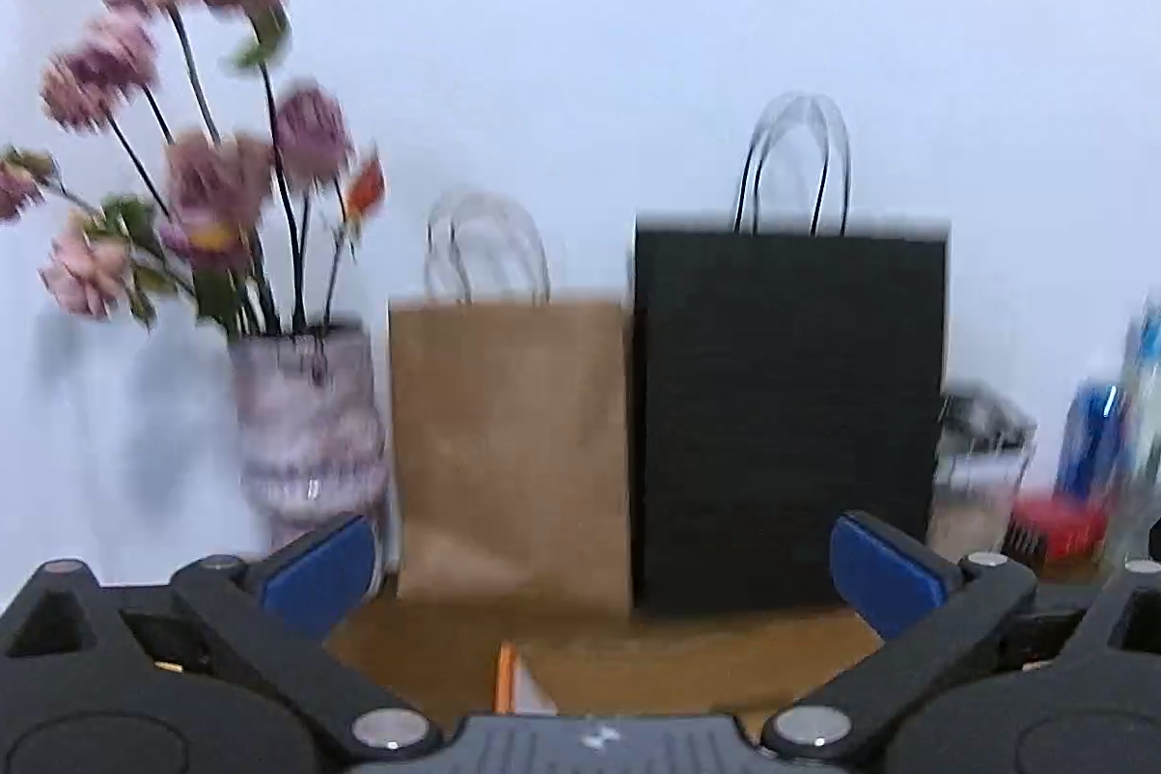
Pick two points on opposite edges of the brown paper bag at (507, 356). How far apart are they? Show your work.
Actual size ~ 34.6 cm
Edge pixels: (505, 204), (511, 601)
Size in pixels = sqrt((511 - 505)**2 + (601 - 204)**2) = 397 px
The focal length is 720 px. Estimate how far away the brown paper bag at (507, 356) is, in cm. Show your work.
Distance = focal length * actual size / size in pixels = 720 * 34.6 / 397 = 62.8 cm
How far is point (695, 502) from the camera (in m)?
0.560
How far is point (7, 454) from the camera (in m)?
0.640
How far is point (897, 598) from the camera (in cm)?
10.7
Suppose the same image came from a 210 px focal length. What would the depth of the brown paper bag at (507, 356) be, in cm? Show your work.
Distance = focal length * actual size / size in pixels = 210 * 34.6 / 397 = 18.3 cm
